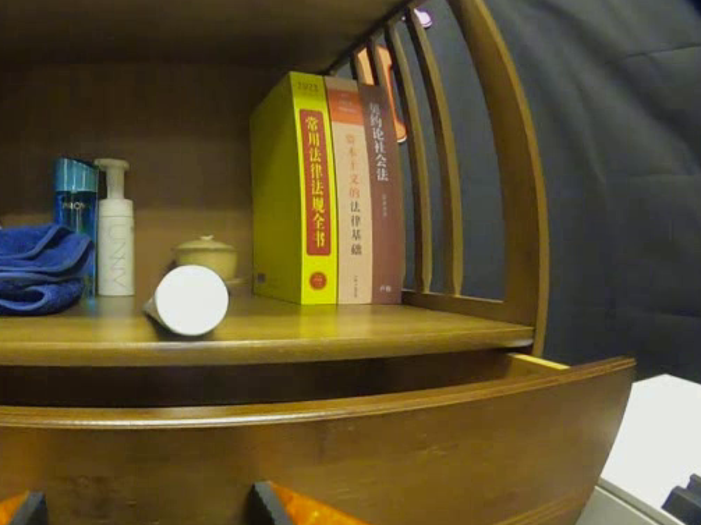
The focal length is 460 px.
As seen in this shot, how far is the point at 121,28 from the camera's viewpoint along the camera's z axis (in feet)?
1.554

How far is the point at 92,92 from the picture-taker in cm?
55.0

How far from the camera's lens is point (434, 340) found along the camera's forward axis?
0.305 metres

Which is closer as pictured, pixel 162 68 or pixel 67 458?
pixel 67 458

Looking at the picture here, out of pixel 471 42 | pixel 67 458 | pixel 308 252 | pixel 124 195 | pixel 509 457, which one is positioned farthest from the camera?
pixel 124 195

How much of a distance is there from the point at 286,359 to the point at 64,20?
1.736 ft

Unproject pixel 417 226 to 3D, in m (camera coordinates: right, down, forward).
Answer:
(0.077, -0.046, 0.509)

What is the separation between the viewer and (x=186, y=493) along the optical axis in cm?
13.5

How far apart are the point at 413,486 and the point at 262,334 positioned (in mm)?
143

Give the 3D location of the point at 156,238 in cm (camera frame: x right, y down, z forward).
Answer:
(-26.0, -4.0, 58.0)

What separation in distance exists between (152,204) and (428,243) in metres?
0.368

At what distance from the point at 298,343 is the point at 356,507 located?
11.9 cm

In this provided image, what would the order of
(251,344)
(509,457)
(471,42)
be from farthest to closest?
(471,42) → (251,344) → (509,457)

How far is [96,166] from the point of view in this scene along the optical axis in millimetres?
500

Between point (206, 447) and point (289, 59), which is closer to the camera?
point (206, 447)

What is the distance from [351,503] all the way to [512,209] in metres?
0.288

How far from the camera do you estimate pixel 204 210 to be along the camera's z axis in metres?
0.610

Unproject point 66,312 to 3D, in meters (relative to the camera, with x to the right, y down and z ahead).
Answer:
(-0.240, 0.047, 0.332)

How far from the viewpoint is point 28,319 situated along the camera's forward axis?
0.908 ft

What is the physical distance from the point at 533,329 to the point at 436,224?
0.202 metres

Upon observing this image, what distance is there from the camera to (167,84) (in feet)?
1.961

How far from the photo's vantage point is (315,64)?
2.196 feet
